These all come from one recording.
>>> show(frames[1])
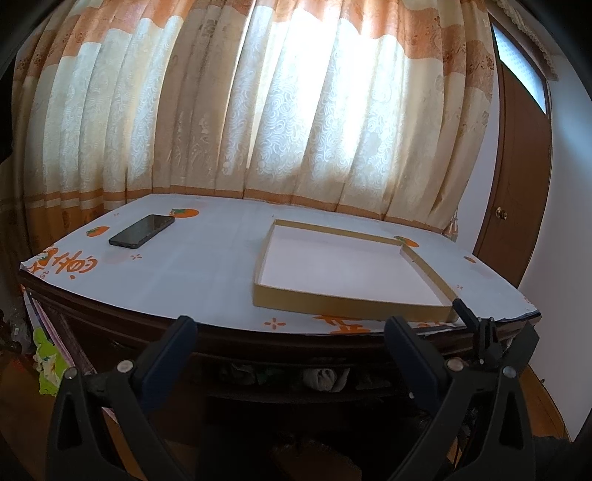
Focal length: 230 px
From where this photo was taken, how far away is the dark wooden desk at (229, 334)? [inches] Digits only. 8.0
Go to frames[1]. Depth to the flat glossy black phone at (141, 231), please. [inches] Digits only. 14.2
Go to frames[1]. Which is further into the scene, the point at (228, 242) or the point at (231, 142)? point at (231, 142)
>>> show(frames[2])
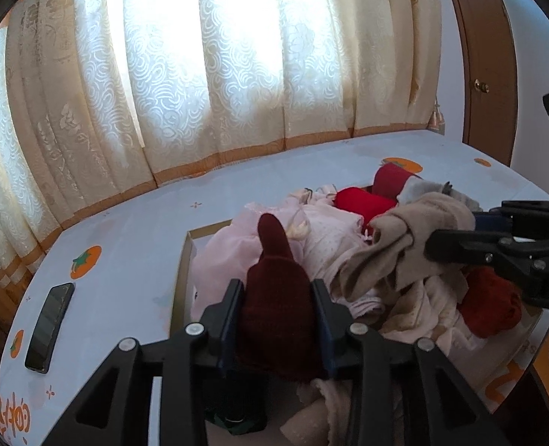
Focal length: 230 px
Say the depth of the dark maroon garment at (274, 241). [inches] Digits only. 4.5
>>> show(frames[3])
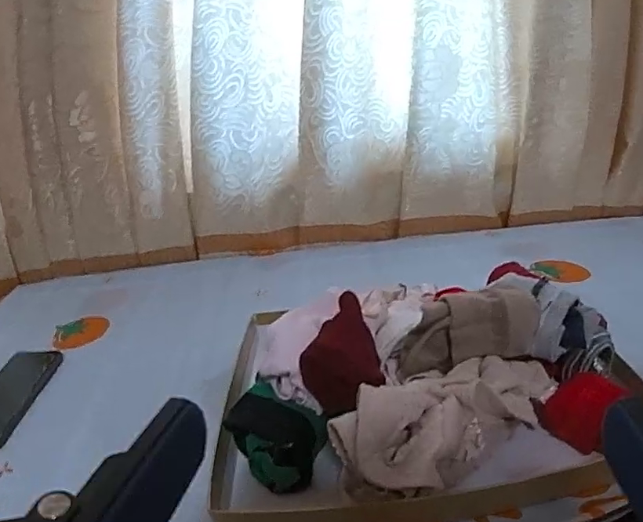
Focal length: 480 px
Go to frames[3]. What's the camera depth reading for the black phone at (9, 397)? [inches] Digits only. 15.0
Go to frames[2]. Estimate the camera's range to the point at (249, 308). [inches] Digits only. 3.6
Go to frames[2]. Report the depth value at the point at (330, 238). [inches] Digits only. 6.3
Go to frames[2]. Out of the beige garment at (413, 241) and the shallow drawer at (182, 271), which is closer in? beige garment
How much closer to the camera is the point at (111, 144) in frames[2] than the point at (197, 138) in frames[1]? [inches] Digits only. 8.6
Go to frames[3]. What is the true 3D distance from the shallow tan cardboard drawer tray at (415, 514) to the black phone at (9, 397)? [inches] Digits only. 15.3
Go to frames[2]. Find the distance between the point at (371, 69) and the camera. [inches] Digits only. 16.7
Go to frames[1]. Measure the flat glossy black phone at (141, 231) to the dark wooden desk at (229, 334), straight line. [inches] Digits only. 11.7
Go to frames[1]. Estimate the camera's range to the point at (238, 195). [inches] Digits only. 27.8
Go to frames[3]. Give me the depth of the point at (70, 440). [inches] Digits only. 13.2
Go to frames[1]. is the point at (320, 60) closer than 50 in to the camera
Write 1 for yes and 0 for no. 1
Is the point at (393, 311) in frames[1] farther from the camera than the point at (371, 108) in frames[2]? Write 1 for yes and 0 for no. 0
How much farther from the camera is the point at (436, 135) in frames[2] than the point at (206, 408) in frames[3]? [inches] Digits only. 6.0
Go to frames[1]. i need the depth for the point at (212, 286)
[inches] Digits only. 10.4
